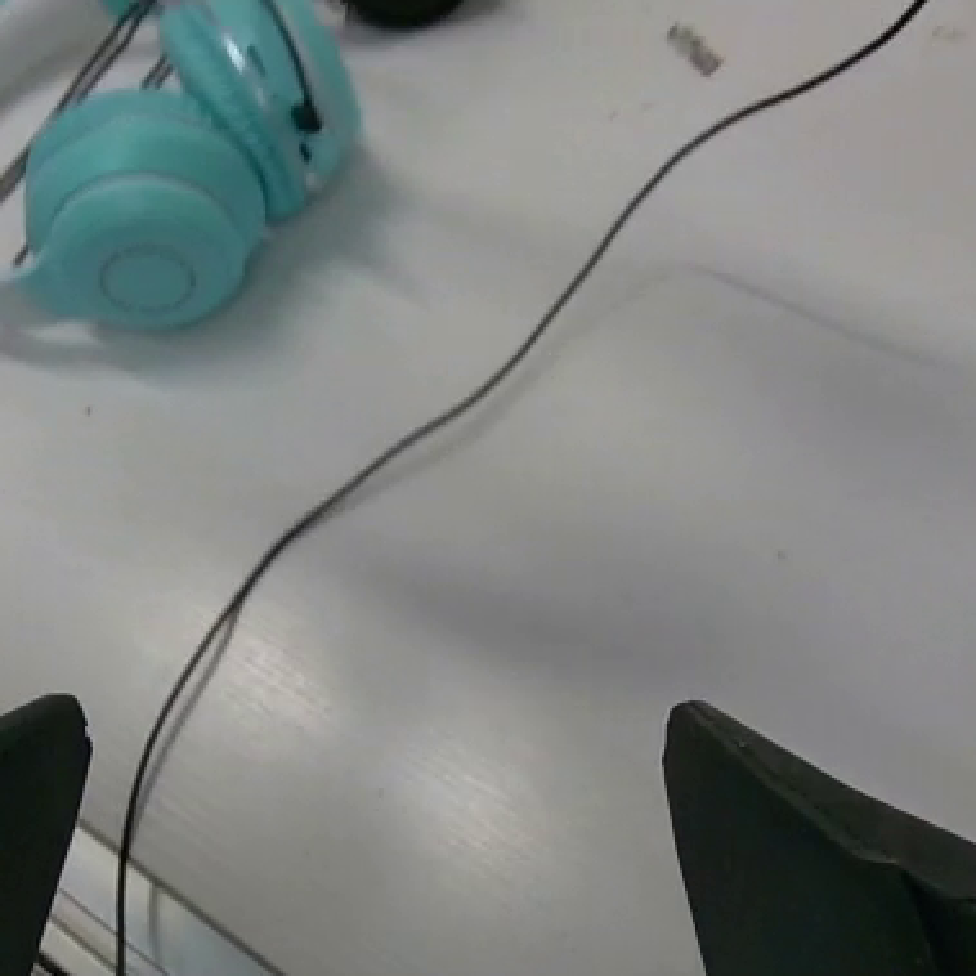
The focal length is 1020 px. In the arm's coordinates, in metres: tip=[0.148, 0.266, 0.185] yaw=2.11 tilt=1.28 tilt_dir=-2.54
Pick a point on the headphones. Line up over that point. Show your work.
Headphones: pixel (155, 184)
Where the gripper would land: (495, 881)
Error right in the image ≈ -0.099 m
Error up in the image ≈ 0.216 m
Image right, in the arm's axes = (cos(yaw), sin(yaw)) = (cos(2.11), sin(2.11)) = (-0.513, 0.858)
Image up, in the arm's axes = (-sin(yaw), cos(yaw)) = (-0.858, -0.513)
Move = error right × image right + error up × image up = -0.099 × (-0.513, 0.858) + 0.216 × (-0.858, -0.513) = (-0.135, -0.196) m
Goal = tip + move = (0.148, 0.266) + (-0.135, -0.196) = (0.013, 0.070) m
Distance to move = √((-0.135)² + (-0.196)²) = 0.238 m
Lined up before the move (within 0.02 m)? 0.238 ≥ 0.02, so no
